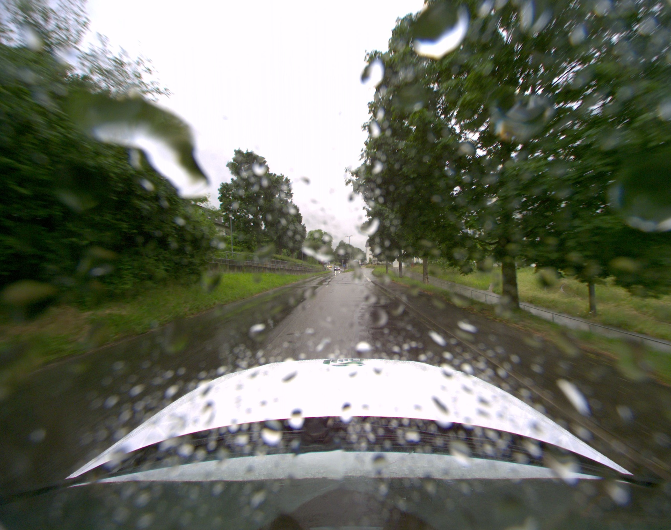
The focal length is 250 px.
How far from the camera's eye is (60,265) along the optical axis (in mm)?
5389

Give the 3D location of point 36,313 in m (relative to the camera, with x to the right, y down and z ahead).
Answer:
(-6.29, 1.01, 5.20)

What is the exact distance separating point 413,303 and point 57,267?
9.11m

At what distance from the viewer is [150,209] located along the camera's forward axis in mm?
7175

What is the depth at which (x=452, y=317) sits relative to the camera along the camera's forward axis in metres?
6.60

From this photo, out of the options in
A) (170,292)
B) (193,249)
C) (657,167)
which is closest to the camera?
(657,167)

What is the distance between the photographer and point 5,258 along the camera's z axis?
4258mm

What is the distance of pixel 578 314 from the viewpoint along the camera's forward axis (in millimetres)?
16714

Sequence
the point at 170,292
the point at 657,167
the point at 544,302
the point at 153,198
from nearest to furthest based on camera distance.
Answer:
the point at 657,167
the point at 153,198
the point at 170,292
the point at 544,302

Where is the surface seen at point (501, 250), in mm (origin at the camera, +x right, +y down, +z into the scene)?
(4394, -344, 6846)

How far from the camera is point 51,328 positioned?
192 inches

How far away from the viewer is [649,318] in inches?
530

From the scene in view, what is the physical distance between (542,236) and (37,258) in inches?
417

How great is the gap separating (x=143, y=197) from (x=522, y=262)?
9.75 metres

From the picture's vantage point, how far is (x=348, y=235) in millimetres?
59970

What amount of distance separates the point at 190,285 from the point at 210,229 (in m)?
2.46

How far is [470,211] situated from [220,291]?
10.7m

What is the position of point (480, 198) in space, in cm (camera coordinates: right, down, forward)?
(399, -181, 713)

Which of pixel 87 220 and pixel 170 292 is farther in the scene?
pixel 170 292

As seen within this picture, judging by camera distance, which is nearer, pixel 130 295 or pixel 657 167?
pixel 657 167

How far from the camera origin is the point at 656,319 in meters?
15.6

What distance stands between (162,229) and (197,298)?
2637 mm
